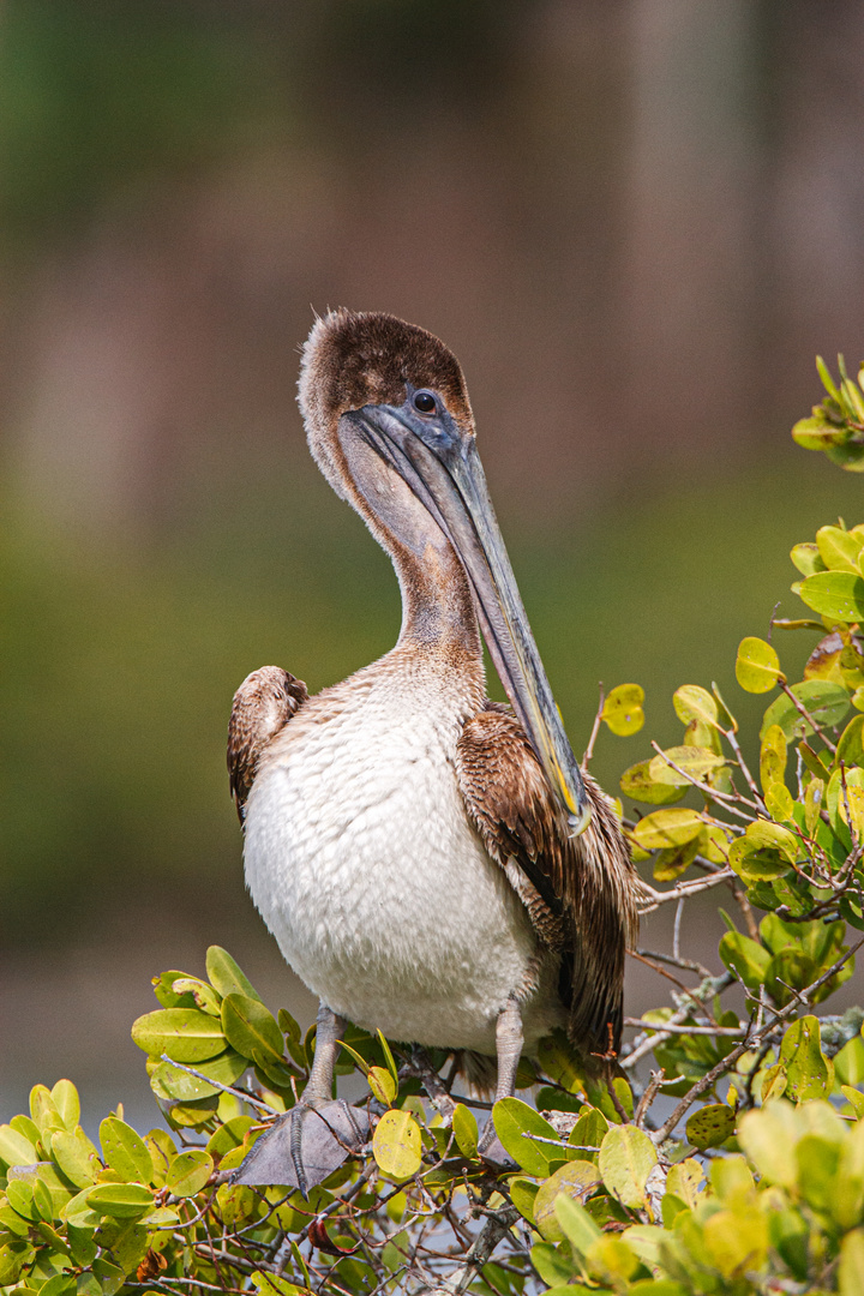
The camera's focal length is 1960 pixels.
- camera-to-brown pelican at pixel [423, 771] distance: 4 feet.
